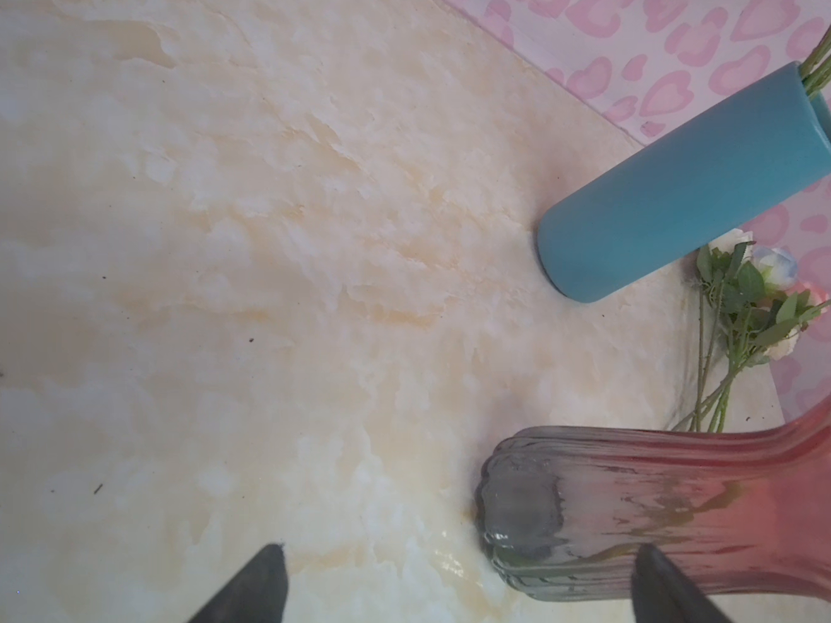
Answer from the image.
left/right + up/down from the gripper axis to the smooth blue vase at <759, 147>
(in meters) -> Move the gripper 0.199 m to the right and 0.063 m up.
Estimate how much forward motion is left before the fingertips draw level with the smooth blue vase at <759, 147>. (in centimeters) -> Estimated 22.7 cm.
